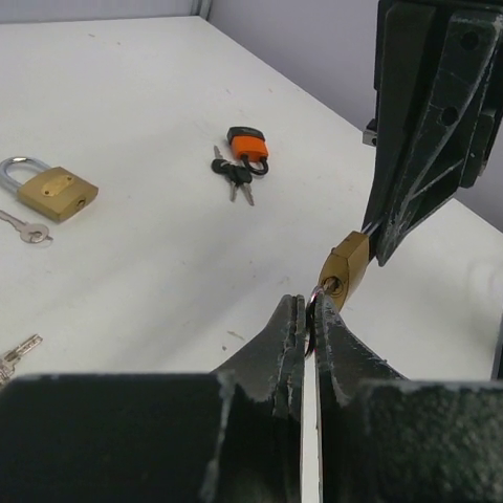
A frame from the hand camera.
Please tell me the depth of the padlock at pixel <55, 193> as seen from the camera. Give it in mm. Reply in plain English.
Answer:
Maybe 341 millimeters.
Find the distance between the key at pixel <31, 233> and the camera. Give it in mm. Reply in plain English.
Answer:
About 325 millimeters from the camera.
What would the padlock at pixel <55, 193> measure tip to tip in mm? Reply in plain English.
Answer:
About 75 millimeters.
